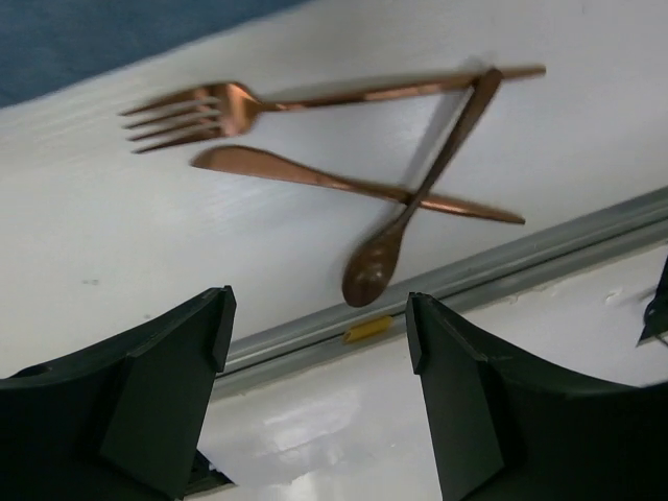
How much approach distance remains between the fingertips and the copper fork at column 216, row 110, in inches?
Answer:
3.9 inches
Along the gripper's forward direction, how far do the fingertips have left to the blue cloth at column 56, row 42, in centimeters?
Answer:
8.9 centimeters
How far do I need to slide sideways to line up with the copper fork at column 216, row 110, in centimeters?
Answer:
5.2 centimeters left
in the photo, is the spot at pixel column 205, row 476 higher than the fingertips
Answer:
no
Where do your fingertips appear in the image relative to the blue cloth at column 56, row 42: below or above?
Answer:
below
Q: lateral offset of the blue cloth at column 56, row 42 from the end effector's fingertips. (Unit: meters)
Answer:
0.108 meters left
